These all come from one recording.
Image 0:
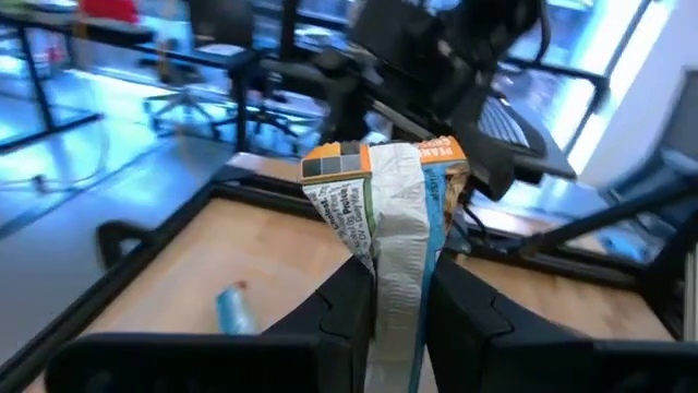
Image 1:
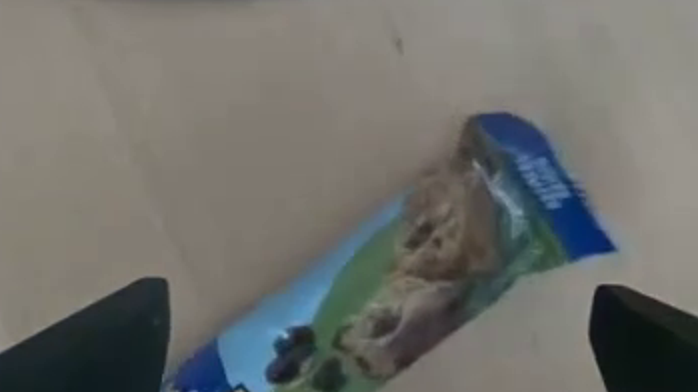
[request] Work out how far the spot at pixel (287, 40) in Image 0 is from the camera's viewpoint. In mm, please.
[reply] Roughly 869 millimetres from the viewpoint.
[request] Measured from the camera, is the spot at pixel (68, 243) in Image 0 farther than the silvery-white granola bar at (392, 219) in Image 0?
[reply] Yep.
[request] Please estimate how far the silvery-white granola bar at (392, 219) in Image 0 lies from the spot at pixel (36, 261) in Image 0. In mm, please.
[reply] I get 1796 millimetres.
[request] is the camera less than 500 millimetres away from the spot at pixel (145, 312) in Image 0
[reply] Yep.
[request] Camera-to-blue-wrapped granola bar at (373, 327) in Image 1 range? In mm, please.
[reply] Approximately 141 millimetres.
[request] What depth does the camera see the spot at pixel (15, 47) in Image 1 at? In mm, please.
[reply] 145 millimetres, roughly.
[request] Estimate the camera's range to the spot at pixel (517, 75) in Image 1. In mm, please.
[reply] Its depth is about 151 millimetres.
